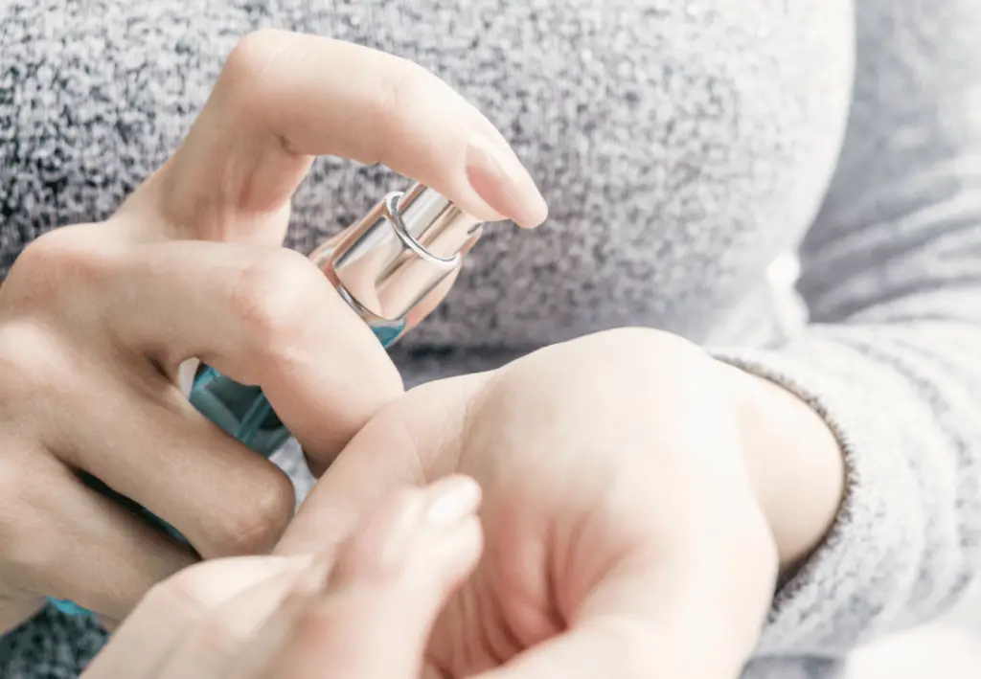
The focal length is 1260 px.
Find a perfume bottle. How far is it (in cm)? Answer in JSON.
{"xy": [370, 289], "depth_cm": 22.4}
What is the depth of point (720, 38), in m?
0.262
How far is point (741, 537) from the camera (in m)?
0.192
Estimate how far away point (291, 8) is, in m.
0.256
